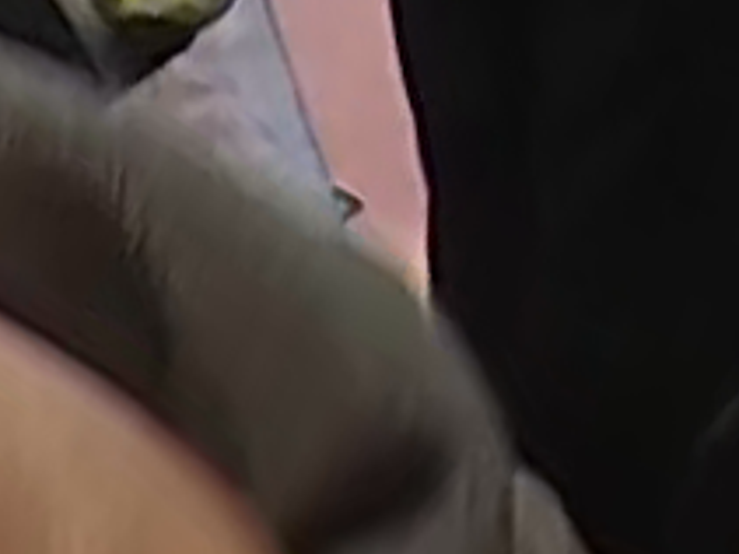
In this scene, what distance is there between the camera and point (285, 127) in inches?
27.81

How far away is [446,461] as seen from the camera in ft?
0.442

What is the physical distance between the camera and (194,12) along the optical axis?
513 mm

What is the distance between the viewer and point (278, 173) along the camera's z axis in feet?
2.333

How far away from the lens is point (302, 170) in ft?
2.370

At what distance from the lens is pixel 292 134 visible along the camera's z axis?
70.6cm

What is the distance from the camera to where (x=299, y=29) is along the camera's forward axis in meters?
1.538

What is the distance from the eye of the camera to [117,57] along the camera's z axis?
0.523m
